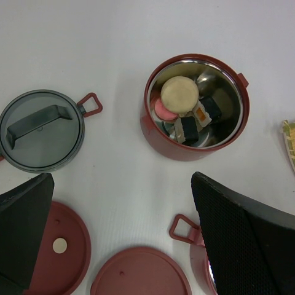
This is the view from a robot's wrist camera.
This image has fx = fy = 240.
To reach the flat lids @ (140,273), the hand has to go right.
